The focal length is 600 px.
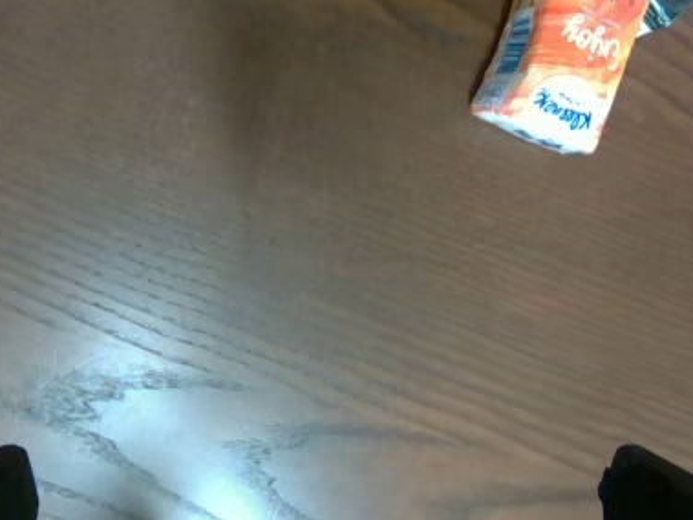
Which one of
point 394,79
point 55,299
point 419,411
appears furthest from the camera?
point 419,411

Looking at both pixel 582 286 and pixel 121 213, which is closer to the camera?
pixel 121 213

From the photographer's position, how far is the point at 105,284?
26.0 centimetres

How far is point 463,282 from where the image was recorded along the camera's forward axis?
297 mm

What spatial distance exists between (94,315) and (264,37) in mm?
146

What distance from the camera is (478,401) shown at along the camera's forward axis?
0.306 metres

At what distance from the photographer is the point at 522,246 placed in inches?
11.84

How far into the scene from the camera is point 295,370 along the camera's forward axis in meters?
0.284

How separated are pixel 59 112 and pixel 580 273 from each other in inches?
10.21

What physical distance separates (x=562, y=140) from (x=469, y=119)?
4.4 cm

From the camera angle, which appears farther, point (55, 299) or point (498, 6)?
point (498, 6)

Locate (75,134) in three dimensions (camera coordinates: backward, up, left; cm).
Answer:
(-25.1, 5.4, 11.7)

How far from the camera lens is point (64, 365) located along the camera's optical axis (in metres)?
0.261

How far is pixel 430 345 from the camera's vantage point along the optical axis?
11.70 inches

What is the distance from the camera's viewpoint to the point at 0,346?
254 millimetres

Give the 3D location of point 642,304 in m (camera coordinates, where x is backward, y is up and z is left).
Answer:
(-0.319, -0.024, -0.155)

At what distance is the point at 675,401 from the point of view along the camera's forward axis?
0.331 meters

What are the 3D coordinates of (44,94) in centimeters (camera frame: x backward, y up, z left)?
(-24.6, 7.1, 12.9)

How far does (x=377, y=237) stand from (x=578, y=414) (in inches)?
5.78

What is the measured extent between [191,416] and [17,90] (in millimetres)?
163

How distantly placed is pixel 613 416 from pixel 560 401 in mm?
33

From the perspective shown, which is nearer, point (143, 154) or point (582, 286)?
point (143, 154)

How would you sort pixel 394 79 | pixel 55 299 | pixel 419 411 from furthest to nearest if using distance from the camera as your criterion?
pixel 419 411, pixel 394 79, pixel 55 299
